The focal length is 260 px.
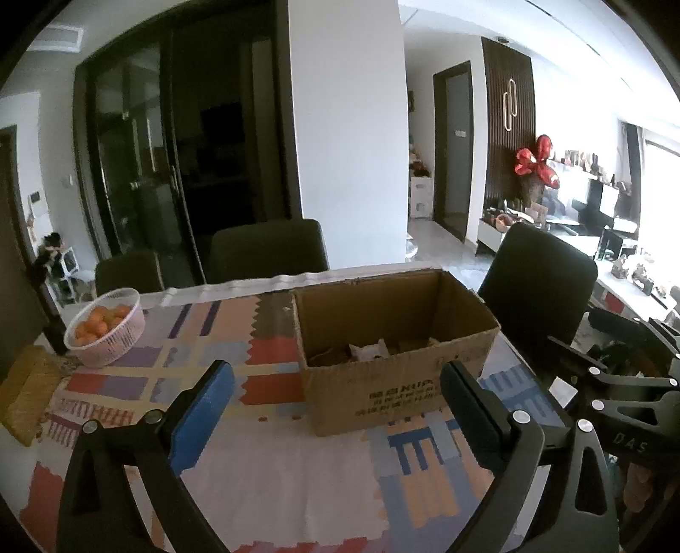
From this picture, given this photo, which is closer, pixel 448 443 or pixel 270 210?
pixel 448 443

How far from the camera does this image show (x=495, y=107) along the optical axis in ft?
5.438

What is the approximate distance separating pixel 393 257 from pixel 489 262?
1408 mm

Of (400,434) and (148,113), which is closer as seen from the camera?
(400,434)

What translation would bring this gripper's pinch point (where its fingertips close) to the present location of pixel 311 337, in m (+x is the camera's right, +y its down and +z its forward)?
(-0.039, 0.039, 0.266)

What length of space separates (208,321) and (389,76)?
1.411m

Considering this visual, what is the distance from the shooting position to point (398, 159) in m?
1.280

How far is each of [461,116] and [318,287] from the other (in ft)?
10.928

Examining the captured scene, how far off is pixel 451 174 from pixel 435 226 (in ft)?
2.542

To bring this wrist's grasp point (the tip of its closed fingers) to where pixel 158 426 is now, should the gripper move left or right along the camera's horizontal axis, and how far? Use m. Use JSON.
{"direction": "left", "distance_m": 0.058}

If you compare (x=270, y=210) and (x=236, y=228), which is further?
(x=270, y=210)

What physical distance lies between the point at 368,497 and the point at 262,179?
1.568m

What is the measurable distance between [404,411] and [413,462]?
0.238 feet

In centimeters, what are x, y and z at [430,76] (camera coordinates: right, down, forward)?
(126.3, -286.0, 248.0)

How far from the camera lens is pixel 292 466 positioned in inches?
10.91

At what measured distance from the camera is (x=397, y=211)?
144.2 centimetres

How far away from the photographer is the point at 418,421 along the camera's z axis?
1.065ft

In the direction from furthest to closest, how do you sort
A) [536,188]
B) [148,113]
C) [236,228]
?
[536,188] > [148,113] > [236,228]

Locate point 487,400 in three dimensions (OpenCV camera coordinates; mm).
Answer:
(54, 40, 77)

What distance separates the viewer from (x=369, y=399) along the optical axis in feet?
0.907

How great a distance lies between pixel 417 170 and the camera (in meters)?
3.346

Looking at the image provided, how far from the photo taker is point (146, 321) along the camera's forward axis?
0.549m

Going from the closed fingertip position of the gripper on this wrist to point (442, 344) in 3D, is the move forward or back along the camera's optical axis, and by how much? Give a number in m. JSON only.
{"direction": "forward", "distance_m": 0.119}

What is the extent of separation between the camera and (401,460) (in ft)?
0.909

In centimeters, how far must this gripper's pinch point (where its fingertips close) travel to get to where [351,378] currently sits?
12.9

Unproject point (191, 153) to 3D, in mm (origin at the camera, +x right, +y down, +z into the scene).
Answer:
(-889, -833, 1264)

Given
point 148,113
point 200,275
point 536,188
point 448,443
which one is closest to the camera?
point 448,443
